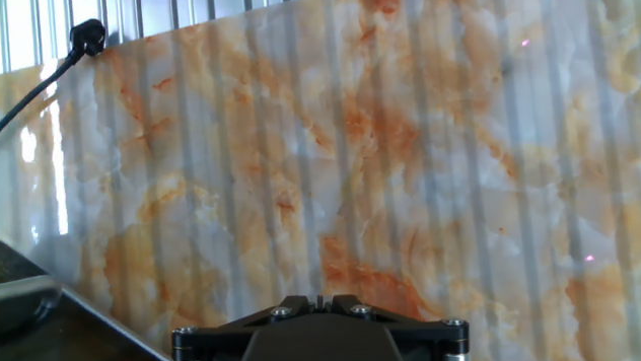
The depth of the spot at (165, 66) is 482 mm.
In this image, the depth of the spot at (146, 65) is roughly 486 mm.
The estimated depth of the spot at (42, 68) from the camera is 504 mm.
